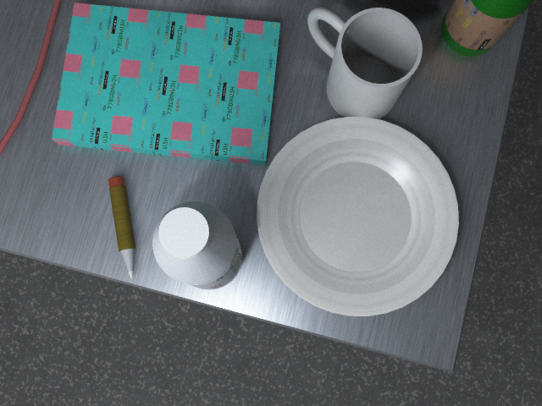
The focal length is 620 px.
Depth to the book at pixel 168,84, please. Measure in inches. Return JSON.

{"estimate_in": 21.7}

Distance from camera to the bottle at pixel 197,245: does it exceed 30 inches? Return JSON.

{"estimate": false}

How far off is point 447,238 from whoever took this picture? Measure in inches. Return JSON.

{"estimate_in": 20.9}

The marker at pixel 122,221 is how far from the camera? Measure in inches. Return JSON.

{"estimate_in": 21.0}

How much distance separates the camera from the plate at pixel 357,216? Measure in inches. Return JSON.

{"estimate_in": 21.5}

